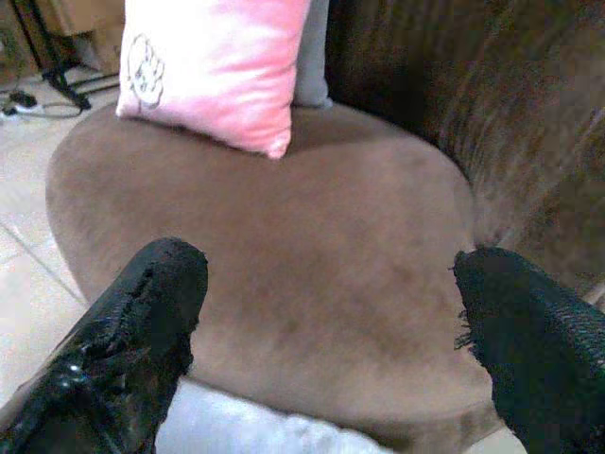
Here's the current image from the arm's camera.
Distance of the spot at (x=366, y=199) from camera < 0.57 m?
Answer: Yes
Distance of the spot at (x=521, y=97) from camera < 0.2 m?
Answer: No
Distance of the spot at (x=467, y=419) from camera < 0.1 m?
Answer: No
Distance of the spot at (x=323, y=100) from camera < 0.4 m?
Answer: No
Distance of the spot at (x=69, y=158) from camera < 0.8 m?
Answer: Yes
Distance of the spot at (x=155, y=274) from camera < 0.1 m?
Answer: Yes
